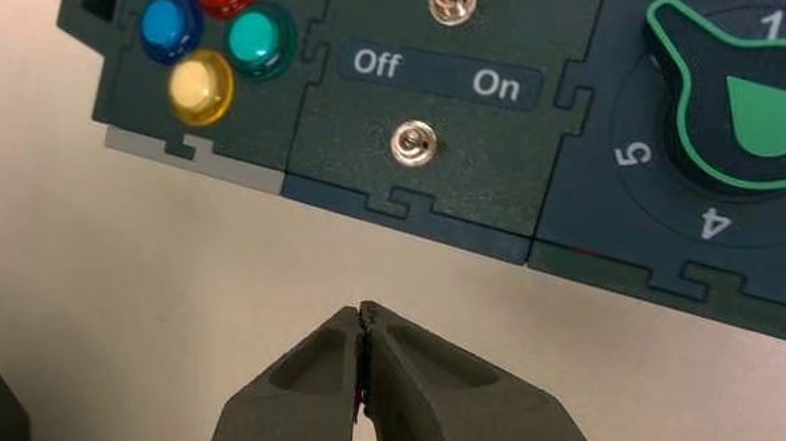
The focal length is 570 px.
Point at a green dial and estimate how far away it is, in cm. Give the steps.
Location: (757, 105)
Opposite edges: (714, 186), (763, 40)
Apparent size = √((763 − 714)² + (186 − 40)²) = 154 px
True size ≈ 4.2 cm
Depth = focal length × true size / apparent size = 570 × 4.2 / 154 = 15.5 cm
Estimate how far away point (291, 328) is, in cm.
32.7
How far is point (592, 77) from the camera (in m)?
0.189
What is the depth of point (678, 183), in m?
0.179
